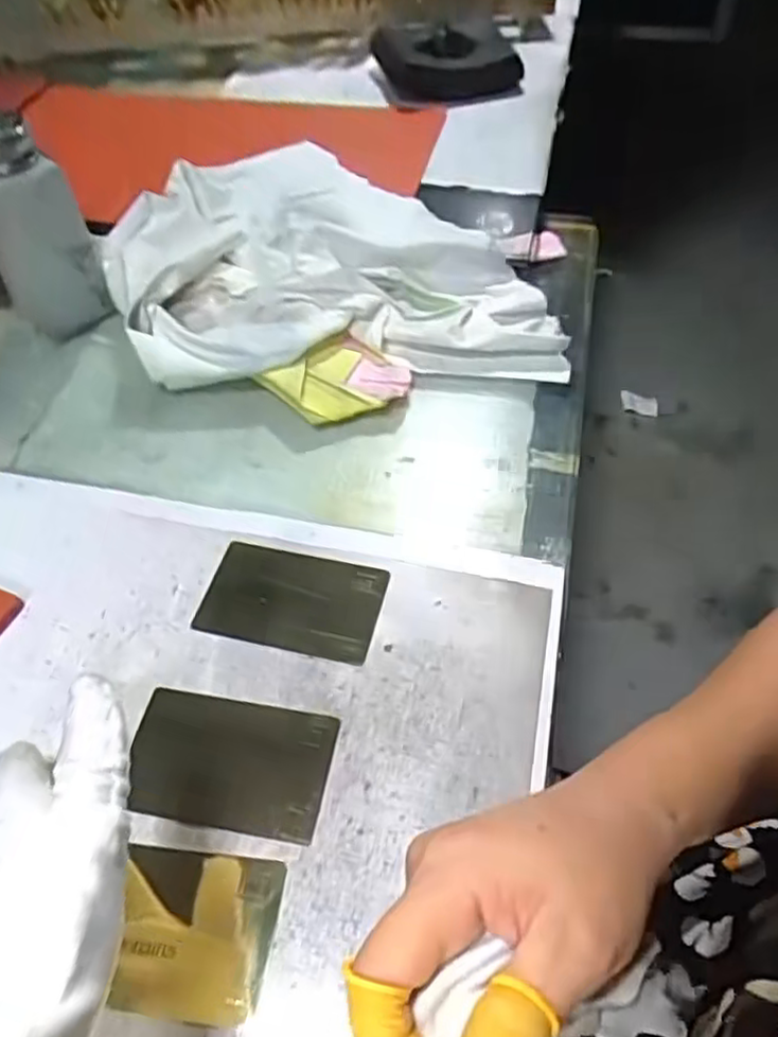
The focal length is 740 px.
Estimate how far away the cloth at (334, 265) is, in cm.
51.4
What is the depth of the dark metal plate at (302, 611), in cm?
35.7
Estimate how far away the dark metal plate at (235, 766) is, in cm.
30.7
